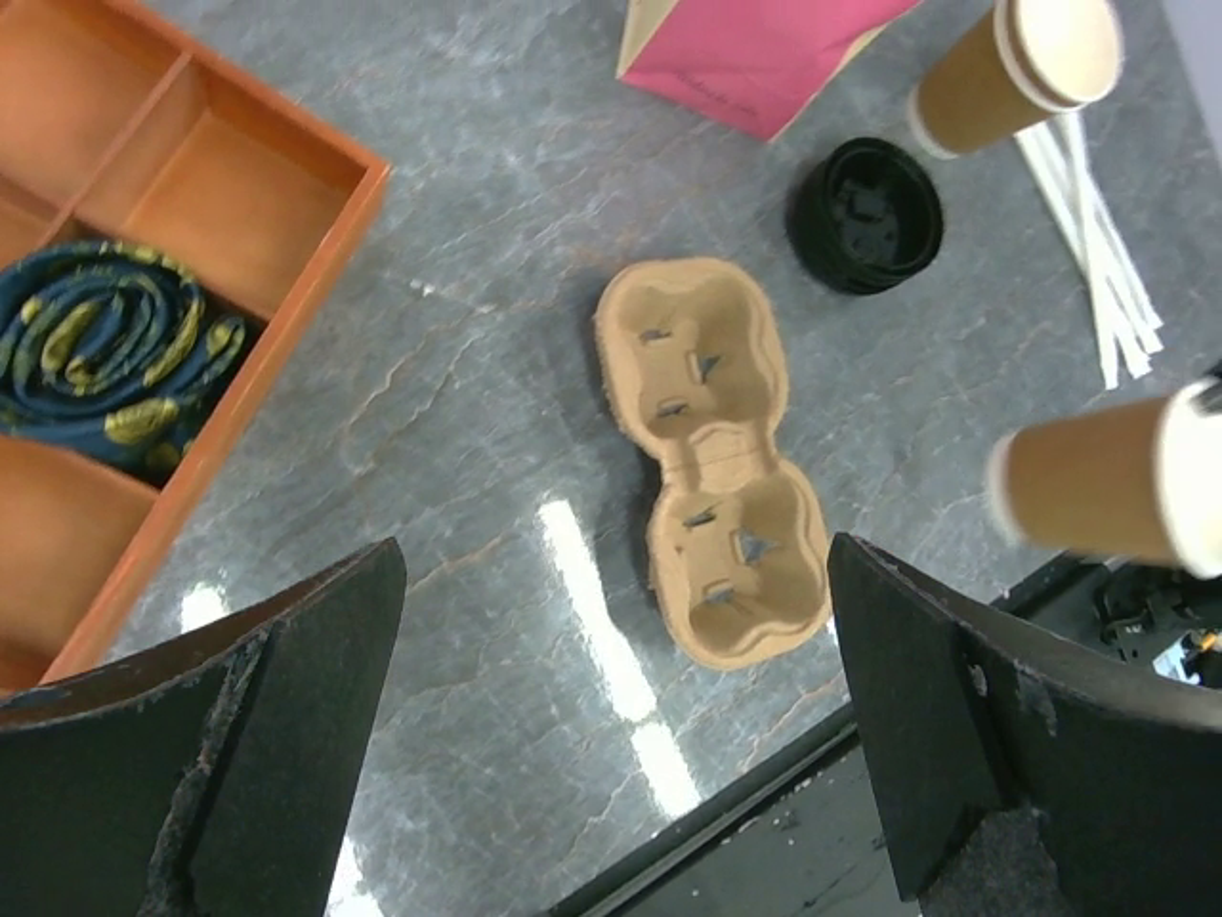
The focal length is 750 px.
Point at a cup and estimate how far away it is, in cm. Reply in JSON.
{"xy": [1037, 58], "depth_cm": 43.4}
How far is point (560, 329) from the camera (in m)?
0.413
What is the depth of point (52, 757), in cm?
5.8
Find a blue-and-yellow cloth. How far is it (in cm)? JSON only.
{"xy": [117, 358], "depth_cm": 28.3}
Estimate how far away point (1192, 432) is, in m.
0.332
